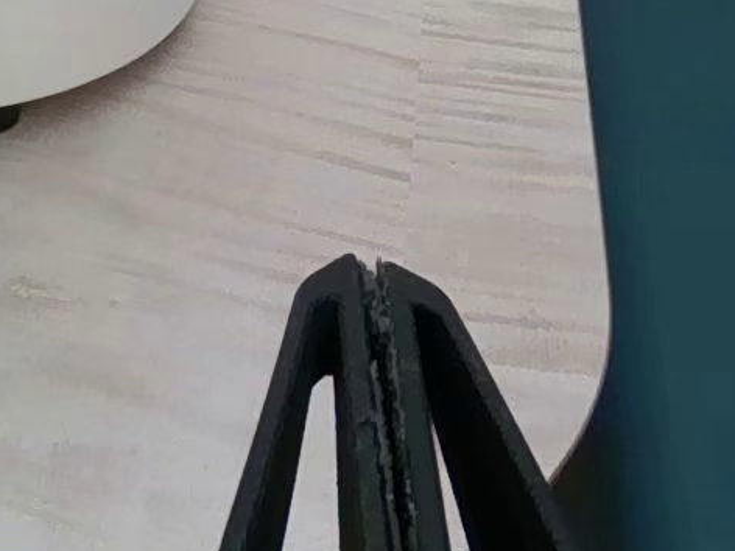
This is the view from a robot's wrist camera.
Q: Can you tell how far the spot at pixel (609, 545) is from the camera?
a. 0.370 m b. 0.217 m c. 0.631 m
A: c.
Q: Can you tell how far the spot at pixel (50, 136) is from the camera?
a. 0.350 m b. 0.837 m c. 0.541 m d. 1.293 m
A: a.
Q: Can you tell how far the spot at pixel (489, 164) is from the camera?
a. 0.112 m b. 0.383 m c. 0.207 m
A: b.
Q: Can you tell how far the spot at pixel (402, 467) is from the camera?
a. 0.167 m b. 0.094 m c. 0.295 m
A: b.
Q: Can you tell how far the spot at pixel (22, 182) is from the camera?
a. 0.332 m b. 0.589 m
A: a.
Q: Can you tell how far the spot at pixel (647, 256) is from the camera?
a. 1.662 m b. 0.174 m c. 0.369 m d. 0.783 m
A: d.
